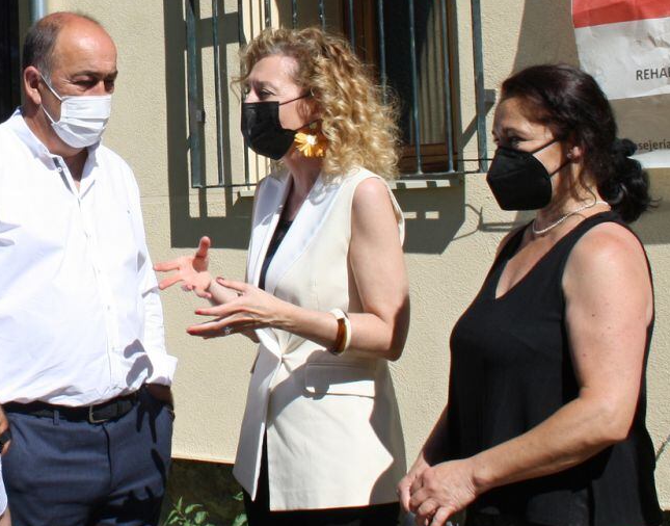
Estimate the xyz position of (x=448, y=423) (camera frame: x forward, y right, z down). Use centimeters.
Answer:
(282, 27, 38)

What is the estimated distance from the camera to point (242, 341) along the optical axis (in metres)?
5.28

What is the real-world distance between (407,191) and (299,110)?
1713 mm

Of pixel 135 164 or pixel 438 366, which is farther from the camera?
pixel 135 164

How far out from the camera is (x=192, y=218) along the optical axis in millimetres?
5396

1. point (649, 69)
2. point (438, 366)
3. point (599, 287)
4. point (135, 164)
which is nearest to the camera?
point (599, 287)

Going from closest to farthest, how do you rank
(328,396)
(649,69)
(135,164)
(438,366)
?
1. (328,396)
2. (649,69)
3. (438,366)
4. (135,164)

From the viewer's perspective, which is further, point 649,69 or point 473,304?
point 649,69

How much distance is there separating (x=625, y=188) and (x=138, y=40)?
3.42m

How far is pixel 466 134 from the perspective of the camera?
461 cm

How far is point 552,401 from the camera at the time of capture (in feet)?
8.05

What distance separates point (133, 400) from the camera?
3047 millimetres

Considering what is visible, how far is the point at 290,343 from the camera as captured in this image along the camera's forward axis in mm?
3035

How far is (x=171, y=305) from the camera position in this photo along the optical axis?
5.52 meters

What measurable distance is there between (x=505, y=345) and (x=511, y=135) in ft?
1.56

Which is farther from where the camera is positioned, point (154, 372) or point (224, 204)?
point (224, 204)

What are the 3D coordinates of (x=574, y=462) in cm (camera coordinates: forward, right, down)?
(238, 47, 39)

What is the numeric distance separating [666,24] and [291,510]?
83.4 inches

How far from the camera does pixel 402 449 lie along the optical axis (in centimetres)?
305

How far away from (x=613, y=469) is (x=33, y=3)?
13.9 feet

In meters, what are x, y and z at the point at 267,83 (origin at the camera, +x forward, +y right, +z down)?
(3.11, -0.18, -0.48)

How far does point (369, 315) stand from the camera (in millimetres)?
2880

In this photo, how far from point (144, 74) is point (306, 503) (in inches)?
123
